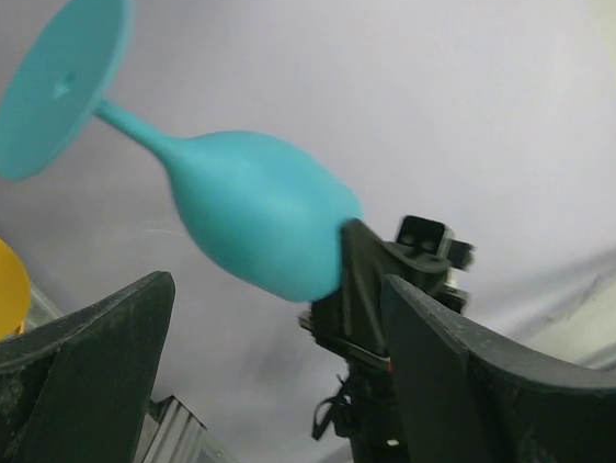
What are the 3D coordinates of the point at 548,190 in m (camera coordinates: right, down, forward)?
(0.363, -0.062, 0.657)

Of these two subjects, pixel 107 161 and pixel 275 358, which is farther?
pixel 275 358

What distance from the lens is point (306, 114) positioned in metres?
0.590

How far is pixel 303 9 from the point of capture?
1.789 ft

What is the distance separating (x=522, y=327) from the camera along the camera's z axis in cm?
75.0

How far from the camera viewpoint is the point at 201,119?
59.1 cm

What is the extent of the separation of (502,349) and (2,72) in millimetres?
718

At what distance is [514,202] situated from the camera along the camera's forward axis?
658mm

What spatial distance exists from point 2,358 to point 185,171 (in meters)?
0.122

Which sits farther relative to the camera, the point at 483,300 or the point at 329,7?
the point at 483,300

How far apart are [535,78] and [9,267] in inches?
25.43

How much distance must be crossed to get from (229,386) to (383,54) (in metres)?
0.582

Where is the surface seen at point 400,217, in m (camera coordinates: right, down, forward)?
(0.139, -0.021, 0.652)

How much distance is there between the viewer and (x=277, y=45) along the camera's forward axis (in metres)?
0.559

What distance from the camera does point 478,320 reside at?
0.737 m

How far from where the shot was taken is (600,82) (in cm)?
61.1

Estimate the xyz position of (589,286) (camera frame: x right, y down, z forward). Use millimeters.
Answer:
(474, 93, 734)

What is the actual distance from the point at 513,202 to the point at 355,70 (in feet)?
1.024

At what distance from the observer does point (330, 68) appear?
571 mm

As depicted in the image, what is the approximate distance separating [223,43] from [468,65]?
0.329 metres

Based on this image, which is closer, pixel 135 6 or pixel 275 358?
pixel 135 6

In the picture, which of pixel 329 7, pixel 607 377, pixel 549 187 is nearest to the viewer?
pixel 607 377

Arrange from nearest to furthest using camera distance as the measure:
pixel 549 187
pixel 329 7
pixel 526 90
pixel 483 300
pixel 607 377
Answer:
1. pixel 607 377
2. pixel 329 7
3. pixel 526 90
4. pixel 549 187
5. pixel 483 300
